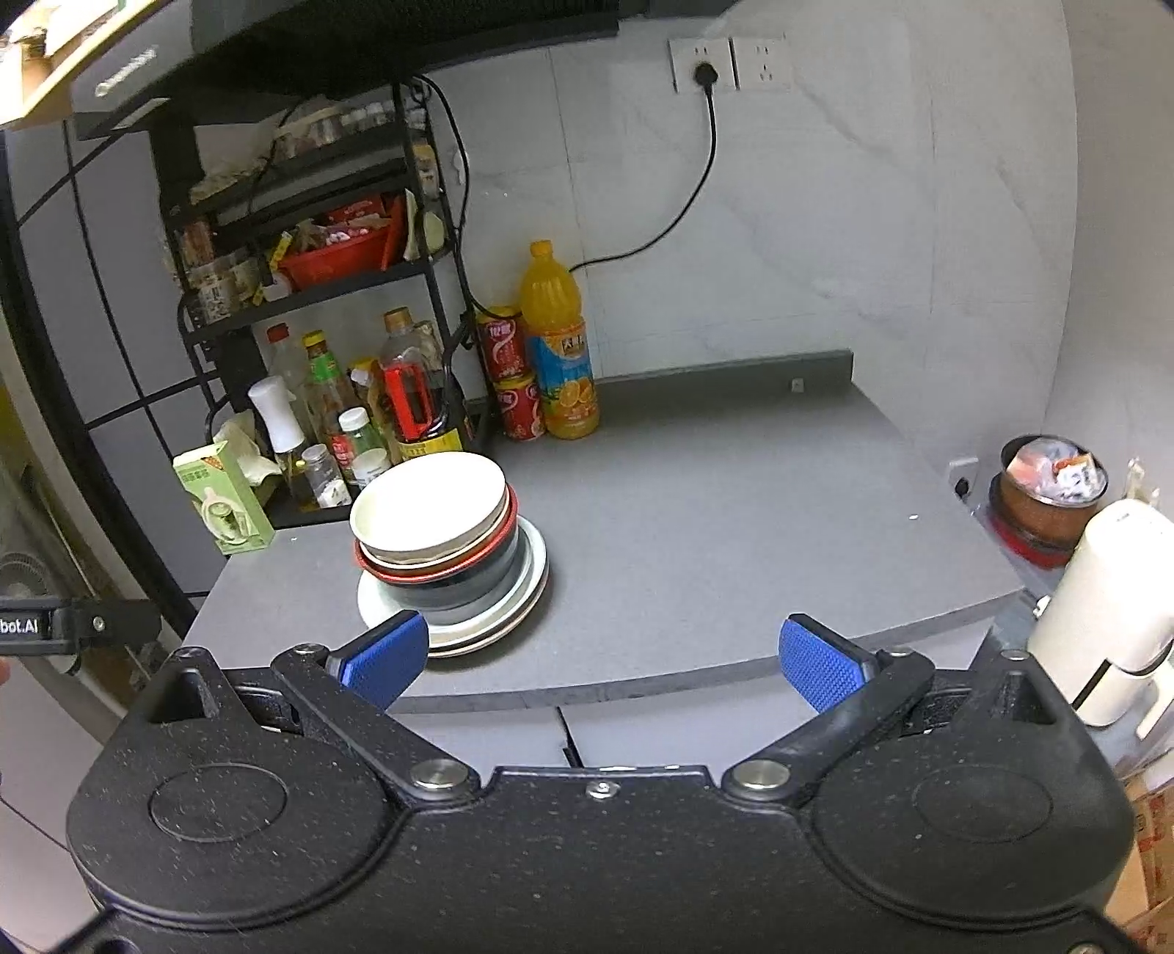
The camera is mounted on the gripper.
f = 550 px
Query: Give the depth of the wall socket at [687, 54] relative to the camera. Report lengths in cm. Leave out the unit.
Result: 55.3
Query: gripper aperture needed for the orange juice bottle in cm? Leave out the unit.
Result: 7.7
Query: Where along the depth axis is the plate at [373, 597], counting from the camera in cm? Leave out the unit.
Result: 50.3
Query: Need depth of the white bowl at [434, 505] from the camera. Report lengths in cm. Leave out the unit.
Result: 47.5
